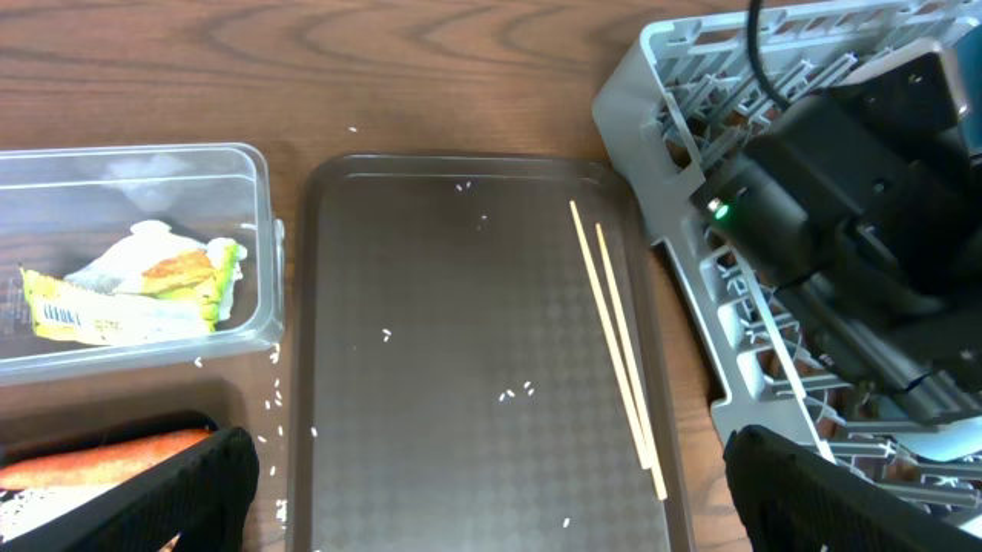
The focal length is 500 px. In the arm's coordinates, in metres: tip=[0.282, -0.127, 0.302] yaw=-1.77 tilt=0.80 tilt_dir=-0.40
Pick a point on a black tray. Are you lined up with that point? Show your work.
Black tray: pixel (445, 465)
Spot straight below the gripper: (412, 446)
Error right in the image ≈ 0.026 m
Error up in the image ≈ -0.013 m
Image right, in the arm's axes = (cos(yaw), sin(yaw)) = (cos(-1.77), sin(-1.77)) = (-0.198, -0.980)
Image up, in the arm's axes = (-sin(yaw), cos(yaw)) = (0.980, -0.198)
Move = error right × image right + error up × image up = 0.026 × (-0.198, -0.980) + (-0.013) × (0.980, -0.198) = (-0.018, -0.023) m
Target = tip + move = (0.282, -0.127) + (-0.018, -0.023) = (0.264, -0.150) m
Length of the move = √((-0.018)² + (-0.023)²) = 0.029 m
Lined up (within 0.02 m)? 0.029 ≥ 0.02, so no
